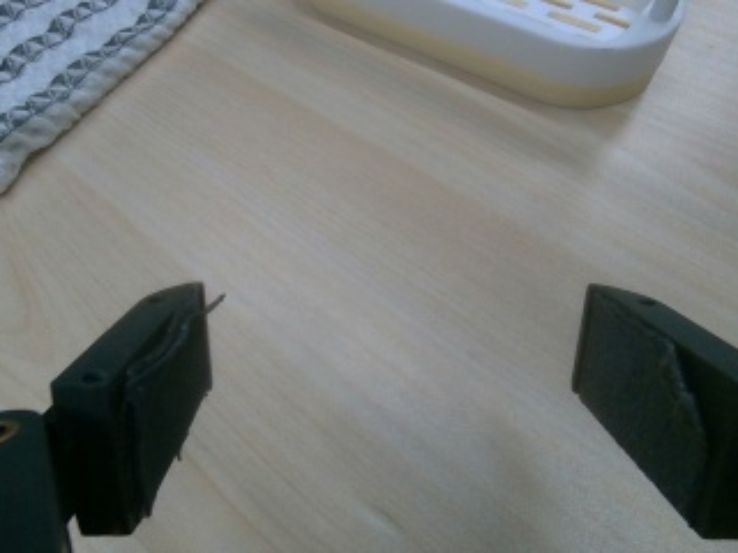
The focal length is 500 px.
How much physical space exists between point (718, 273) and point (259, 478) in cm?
14.5

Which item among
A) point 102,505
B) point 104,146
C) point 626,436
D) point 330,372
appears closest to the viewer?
point 102,505

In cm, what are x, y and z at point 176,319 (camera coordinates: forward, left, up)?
(8.1, 3.2, -0.7)

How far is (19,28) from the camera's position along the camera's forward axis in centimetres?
22.6

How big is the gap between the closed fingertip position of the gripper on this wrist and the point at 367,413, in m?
0.04

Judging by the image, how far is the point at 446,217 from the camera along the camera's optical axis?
168 mm

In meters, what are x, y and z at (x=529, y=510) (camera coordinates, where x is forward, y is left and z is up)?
(0.122, -0.038, -0.056)

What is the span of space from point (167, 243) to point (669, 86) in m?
0.20

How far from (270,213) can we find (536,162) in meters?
0.10

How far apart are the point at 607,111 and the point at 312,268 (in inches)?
5.02

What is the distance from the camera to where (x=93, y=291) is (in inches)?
6.18

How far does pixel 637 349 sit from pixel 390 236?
0.09 m

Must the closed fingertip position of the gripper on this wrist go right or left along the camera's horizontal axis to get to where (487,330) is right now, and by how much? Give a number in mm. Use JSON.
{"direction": "right", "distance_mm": 31}

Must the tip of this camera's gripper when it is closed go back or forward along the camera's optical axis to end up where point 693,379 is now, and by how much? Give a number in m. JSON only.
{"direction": "back", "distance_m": 0.041}

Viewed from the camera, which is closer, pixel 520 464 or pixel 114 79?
pixel 520 464

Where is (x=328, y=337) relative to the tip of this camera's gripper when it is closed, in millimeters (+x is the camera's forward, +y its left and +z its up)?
(34, 15, -11)

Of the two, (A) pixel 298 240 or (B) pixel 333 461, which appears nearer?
(B) pixel 333 461

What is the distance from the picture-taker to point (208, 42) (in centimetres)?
22.2

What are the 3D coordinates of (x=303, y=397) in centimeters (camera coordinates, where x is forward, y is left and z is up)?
(13.8, 1.8, -3.3)

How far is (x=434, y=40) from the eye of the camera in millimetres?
204

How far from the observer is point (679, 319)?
0.08m

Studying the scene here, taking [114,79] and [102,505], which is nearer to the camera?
[102,505]

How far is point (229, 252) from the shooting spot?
0.16 m

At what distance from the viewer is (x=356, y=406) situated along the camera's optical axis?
0.446 ft

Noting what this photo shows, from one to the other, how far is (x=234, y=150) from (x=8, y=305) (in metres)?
0.09

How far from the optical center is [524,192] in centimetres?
17.3

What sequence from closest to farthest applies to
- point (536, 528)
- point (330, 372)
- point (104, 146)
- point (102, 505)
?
point (102, 505) → point (536, 528) → point (330, 372) → point (104, 146)
